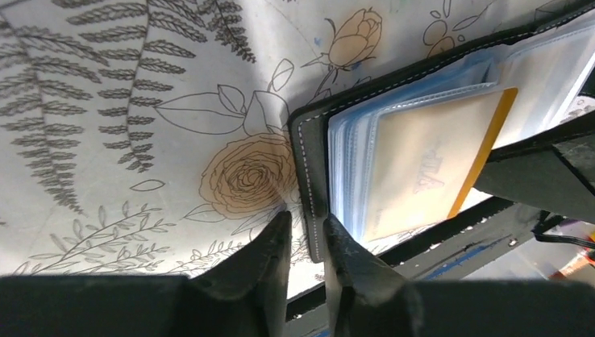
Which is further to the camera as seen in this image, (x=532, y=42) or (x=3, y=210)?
(x=532, y=42)

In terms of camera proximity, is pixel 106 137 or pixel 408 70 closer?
pixel 106 137

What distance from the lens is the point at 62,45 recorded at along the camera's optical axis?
7.4 centimetres

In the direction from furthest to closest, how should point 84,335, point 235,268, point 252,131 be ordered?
point 252,131 → point 235,268 → point 84,335

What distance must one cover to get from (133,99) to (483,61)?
0.117m

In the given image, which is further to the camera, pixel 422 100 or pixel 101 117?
pixel 422 100

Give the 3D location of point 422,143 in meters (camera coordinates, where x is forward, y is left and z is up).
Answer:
(0.131, -0.048, 0.010)

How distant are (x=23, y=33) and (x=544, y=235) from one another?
0.423 metres

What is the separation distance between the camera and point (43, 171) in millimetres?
91

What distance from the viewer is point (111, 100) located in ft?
0.283

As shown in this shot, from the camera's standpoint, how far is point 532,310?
0.031 m

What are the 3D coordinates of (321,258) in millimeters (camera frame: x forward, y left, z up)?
(180, -13, -47)

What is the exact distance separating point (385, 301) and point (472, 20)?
11.5 centimetres

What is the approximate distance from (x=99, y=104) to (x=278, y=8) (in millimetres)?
50

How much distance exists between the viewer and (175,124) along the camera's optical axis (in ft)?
0.321

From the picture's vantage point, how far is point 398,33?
110 millimetres

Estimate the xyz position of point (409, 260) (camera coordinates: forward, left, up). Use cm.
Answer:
(25.8, -8.5, -7.0)

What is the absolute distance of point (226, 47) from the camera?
0.294 ft

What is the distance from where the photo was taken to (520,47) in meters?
0.130

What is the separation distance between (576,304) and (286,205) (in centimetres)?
11.8

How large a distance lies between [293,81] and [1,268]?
10.3 cm

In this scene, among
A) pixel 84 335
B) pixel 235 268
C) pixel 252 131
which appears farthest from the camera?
pixel 252 131

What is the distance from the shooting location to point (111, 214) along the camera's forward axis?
0.109 meters
